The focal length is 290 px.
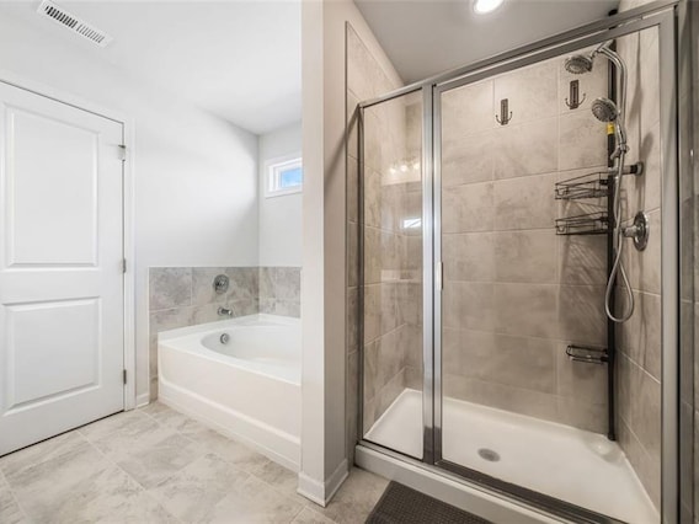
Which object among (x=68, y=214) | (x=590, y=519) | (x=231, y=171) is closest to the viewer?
(x=590, y=519)

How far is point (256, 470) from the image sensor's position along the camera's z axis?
1.47 metres

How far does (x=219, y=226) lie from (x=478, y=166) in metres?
2.21

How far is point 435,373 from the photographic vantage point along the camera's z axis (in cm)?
143

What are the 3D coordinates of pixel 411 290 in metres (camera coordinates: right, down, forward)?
(0.34, 0.16, 1.67)

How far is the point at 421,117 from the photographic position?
1.47m

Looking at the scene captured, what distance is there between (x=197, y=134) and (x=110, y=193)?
0.92m

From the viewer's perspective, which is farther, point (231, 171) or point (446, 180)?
point (231, 171)

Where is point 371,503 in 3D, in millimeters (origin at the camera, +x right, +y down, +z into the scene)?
(88, 1046, 1278)

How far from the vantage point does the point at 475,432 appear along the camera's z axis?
1778 millimetres

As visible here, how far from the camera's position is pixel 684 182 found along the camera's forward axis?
999mm

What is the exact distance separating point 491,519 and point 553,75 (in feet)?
7.38

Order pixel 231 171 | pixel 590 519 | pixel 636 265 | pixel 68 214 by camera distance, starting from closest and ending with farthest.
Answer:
pixel 590 519 → pixel 636 265 → pixel 68 214 → pixel 231 171

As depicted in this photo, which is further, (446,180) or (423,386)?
(446,180)

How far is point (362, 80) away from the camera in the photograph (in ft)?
5.32

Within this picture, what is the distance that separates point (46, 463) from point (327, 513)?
1521 millimetres

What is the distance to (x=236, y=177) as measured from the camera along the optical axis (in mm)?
2869

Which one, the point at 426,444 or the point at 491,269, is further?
the point at 491,269

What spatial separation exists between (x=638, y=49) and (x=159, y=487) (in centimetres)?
289

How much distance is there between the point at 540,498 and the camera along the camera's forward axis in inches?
46.8

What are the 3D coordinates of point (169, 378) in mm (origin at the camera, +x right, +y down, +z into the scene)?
(-1347, 862, 2112)

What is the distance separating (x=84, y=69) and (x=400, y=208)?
225 cm

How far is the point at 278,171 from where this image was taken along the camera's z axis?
9.93 ft
